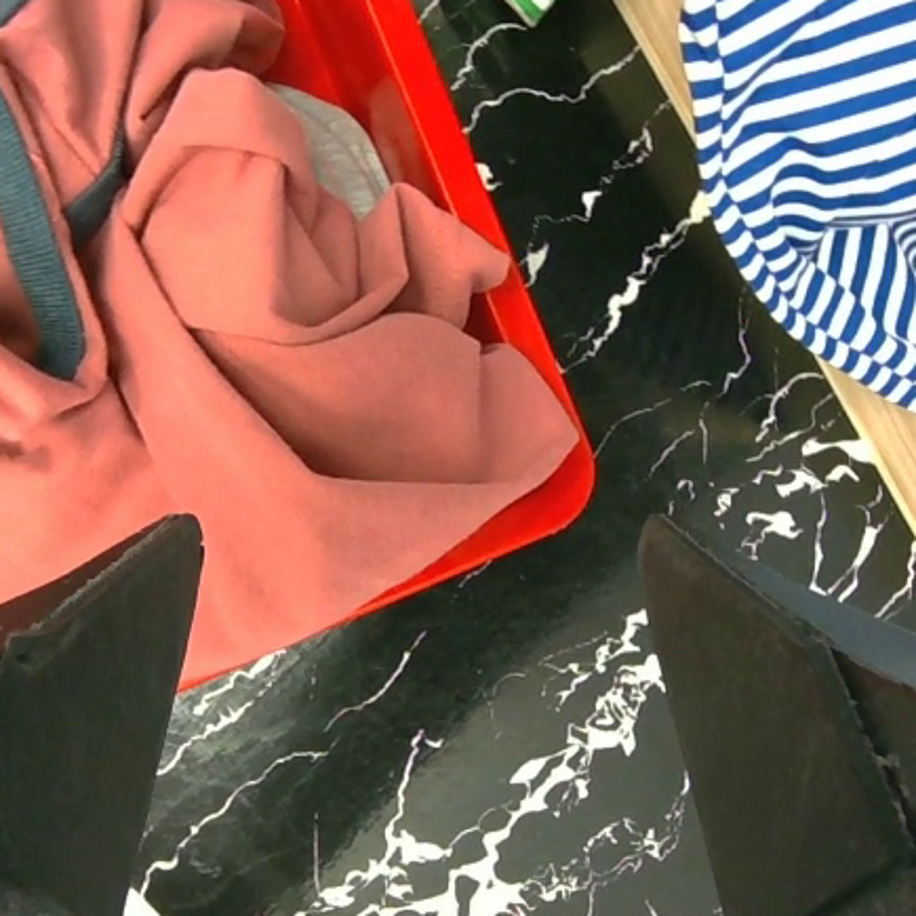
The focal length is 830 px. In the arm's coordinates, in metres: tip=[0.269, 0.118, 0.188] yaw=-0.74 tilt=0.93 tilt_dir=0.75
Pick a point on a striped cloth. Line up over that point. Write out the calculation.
Striped cloth: pixel (889, 66)
Where the gripper would land: (396, 519)
Error right in the image: about 0.138 m
Error up in the image: about 0.123 m
Image right, in the arm's axes = (cos(yaw), sin(yaw)) = (cos(-0.74), sin(-0.74)) = (0.738, -0.674)
Image up, in the arm's axes = (-sin(yaw), cos(yaw)) = (0.674, 0.738)
Move = error right * image right + error up * image up = 0.138 * (0.738, -0.674) + 0.123 * (0.674, 0.738) = (0.185, -0.002) m
Target = tip + move = (0.269, 0.118) + (0.185, -0.002) = (0.454, 0.116) m
Distance to move = sqrt(0.185^2 + (-0.002)^2) = 0.185 m
Lined up to begin with (within 0.02 m)? 0.185 >= 0.02, so no
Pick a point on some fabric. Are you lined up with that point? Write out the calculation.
Fabric: pixel (253, 361)
Where the gripper would land: (396, 519)
Error right in the image: about -0.034 m
Error up in the image: about 0.039 m
Image right, in the arm's axes = (cos(yaw), sin(yaw)) = (cos(-0.74), sin(-0.74)) = (0.738, -0.674)
Image up, in the arm's axes = (-sin(yaw), cos(yaw)) = (0.674, 0.738)
Move = error right * image right + error up * image up = -0.034 * (0.738, -0.674) + 0.039 * (0.674, 0.738) = (0.001, 0.052) m
Target = tip + move = (0.269, 0.118) + (0.001, 0.052) = (0.270, 0.170) m
Distance to move = sqrt(0.001^2 + 0.052^2) = 0.052 m
Lined up (within 0.02 m)? 0.052 >= 0.02, so no
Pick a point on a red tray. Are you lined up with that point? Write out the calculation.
Red tray: pixel (356, 51)
Where the gripper would land: (396, 519)
Error right in the image: about -0.008 m
Error up in the image: about 0.157 m
Image right, in the arm's axes = (cos(yaw), sin(yaw)) = (cos(-0.74), sin(-0.74)) = (0.738, -0.674)
Image up, in the arm's axes = (-sin(yaw), cos(yaw)) = (0.674, 0.738)
Move = error right * image right + error up * image up = -0.008 * (0.738, -0.674) + 0.157 * (0.674, 0.738) = (0.100, 0.121) m
Target = tip + move = (0.269, 0.118) + (0.100, 0.121) = (0.369, 0.239) m
Distance to move = sqrt(0.100^2 + 0.121^2) = 0.157 m
Lined up (within 0.02 m)? 0.157 >= 0.02, so no
